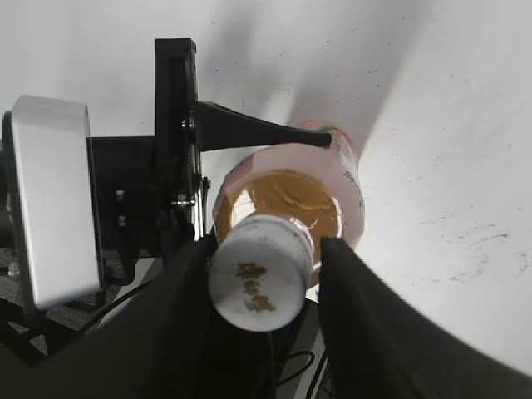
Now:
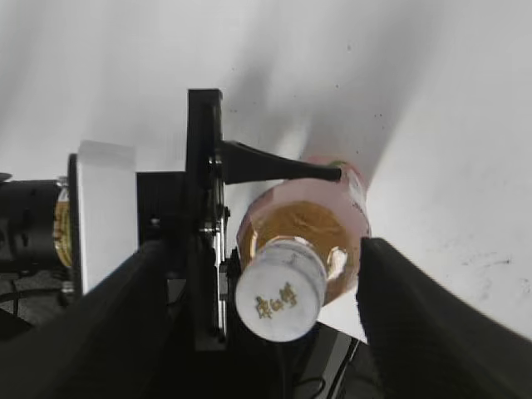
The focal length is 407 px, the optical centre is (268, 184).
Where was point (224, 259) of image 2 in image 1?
[203, 235]
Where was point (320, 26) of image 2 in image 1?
out of view
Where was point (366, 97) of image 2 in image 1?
[360, 56]
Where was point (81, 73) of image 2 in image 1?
[44, 28]
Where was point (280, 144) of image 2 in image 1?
[266, 108]
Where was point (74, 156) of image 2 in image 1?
[9, 115]
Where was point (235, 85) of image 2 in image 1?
[215, 40]
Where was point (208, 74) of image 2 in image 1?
[185, 29]
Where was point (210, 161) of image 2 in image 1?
[183, 124]
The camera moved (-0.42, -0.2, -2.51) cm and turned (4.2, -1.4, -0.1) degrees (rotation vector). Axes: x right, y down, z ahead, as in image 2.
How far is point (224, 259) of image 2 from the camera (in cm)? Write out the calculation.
In image 1: (203, 235)
Lens distortion: small
Without the rotation = (203, 235) rotated by (-4.2, 1.4, 0.1) degrees = (212, 265)
Parallax in x = 212 − 224 = -12 px
Pixels from centre = 212 − 268 = -56 px
Depth = (focal length × move right − pixels from centre × move ahead) ÷ parallax = (407 × (-0.42) − (-56) × (-2.51)) ÷ (-12) = (-170.94 − 140.56) ÷ (-12) = -311.5 ÷ (-12) = 26.0 cm
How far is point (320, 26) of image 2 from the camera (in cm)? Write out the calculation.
In image 1: out of view, so can't triangulate
Depth ≈ 33.2 cm
